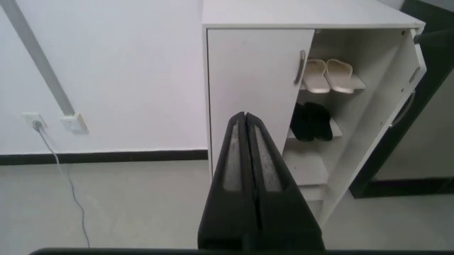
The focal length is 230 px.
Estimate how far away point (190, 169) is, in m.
1.219
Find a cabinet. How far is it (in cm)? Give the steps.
Location: (256, 84)
Opposite edges: (207, 112), (397, 112)
Size in pixels = 397 - 207 = 190 px
True size ≈ 53.5 cm
Depth = focal length × true size / size in pixels = 230 × 53.5 / 190 = 64.8 cm
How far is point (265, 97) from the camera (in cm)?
66.3
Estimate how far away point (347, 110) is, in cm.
87.3
